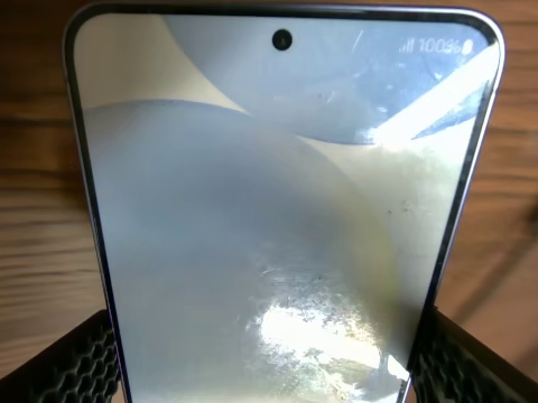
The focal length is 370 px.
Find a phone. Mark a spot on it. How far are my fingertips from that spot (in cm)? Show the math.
Where the fingertips would meet: at (252, 330), depth: about 9.5 cm
Phone: at (281, 121), depth: about 6.4 cm
Forward = object depth - fingertip depth = 6.4 - 9.5 = -3.1 cm
Right of the fingertips: about 0.5 cm
Down from the fingertips: about -4.8 cm
Distance = sqrt(forward^2 + right^2 + down^2) = sqrt((-3.1)^2 + 0.5^2 + (-4.8)^2) = 5.7 cm
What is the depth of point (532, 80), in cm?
13.6
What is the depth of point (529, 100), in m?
0.142
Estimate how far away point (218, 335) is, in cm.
8.4
